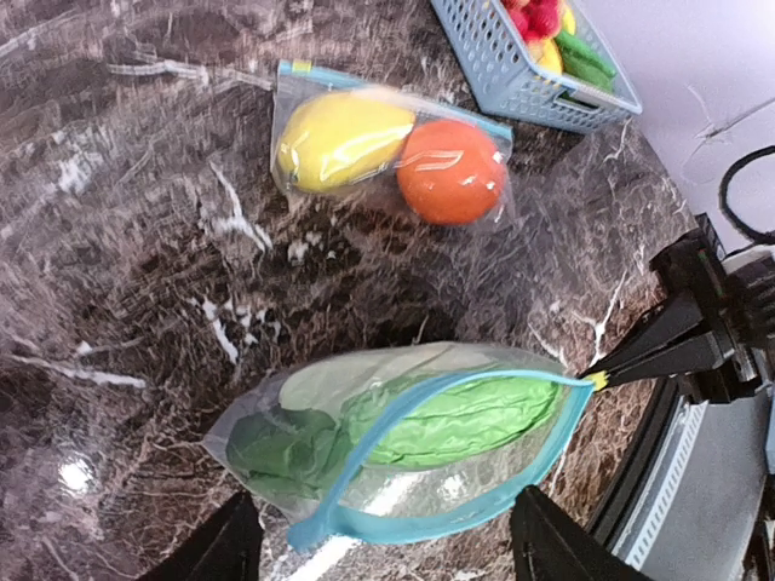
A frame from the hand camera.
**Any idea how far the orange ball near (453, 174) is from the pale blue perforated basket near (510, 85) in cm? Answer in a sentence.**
The pale blue perforated basket near (510, 85) lies at a distance from the orange ball near (453, 174) of about 16 centimetres.

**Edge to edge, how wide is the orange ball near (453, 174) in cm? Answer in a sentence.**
The real width of the orange ball near (453, 174) is roughly 7 centimetres.

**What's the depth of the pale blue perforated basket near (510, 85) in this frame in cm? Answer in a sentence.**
The estimated depth of the pale blue perforated basket near (510, 85) from the camera is 33 centimetres.

